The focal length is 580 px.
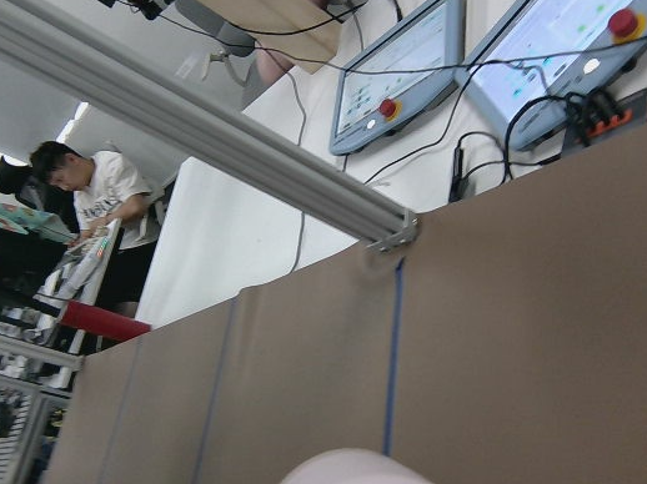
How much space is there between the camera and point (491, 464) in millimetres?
479

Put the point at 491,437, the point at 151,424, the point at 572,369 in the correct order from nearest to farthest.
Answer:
the point at 572,369 < the point at 491,437 < the point at 151,424

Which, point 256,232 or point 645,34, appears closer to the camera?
point 645,34

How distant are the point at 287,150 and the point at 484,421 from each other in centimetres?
30.6

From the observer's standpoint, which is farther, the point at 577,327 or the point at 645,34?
the point at 645,34

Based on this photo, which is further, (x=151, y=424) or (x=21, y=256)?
(x=21, y=256)

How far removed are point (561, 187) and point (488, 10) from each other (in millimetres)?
477

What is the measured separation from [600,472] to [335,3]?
1335mm

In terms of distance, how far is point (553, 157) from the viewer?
65.5 cm

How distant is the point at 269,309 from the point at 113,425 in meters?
0.558

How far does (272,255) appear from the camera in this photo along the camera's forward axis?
1.161 m

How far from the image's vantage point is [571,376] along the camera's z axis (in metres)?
0.454

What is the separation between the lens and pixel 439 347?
1.880ft

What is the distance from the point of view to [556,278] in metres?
0.497

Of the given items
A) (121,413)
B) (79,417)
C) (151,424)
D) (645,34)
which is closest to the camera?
(645,34)

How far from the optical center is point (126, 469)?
106.1 centimetres

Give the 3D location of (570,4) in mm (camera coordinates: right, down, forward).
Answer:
(306, -296, 717)

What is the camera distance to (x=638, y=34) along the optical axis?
613 millimetres

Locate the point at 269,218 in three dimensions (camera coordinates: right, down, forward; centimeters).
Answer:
(-11.7, -5.0, 124.0)

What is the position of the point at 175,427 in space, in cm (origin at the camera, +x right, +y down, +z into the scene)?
(-24.9, 31.2, 97.1)

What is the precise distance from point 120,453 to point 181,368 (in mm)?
238

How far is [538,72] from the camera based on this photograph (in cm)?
71.6

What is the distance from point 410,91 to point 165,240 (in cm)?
105.4
